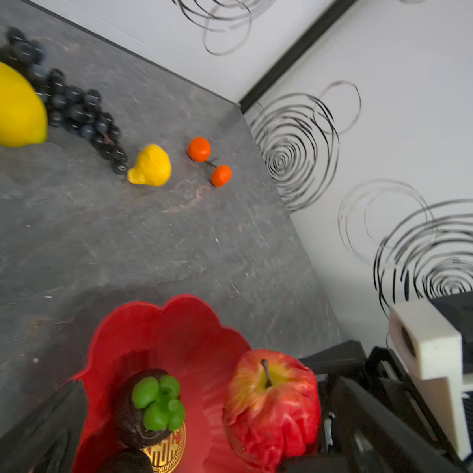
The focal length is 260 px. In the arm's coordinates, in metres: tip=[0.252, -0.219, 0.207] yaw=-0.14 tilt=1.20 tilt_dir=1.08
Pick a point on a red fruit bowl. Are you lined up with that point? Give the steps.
Red fruit bowl: pixel (175, 337)
Where the gripper would land, going straight down: (47, 420)
Offset right in the image ≈ 0.109 m
Offset up in the image ≈ 0.077 m
Image right, in the arm's axes = (cos(yaw), sin(yaw)) = (cos(-0.14), sin(-0.14)) = (0.990, -0.140)
Image up, in the arm's axes = (-sin(yaw), cos(yaw)) = (0.140, 0.990)
Move = offset right · image right + offset up · image up = 0.109 · (0.990, -0.140) + 0.077 · (0.140, 0.990) = (0.119, 0.061) m
Goal = tip + move = (0.252, -0.219) + (0.119, 0.061) = (0.371, -0.158) m
Distance to move = √(0.119² + 0.061²) = 0.134 m
Lined up (within 0.02 m)? 0.134 ≥ 0.02, so no
